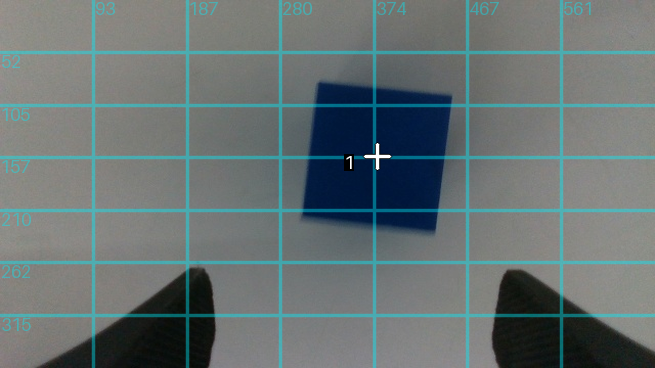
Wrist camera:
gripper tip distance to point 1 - 6.5 centimeters
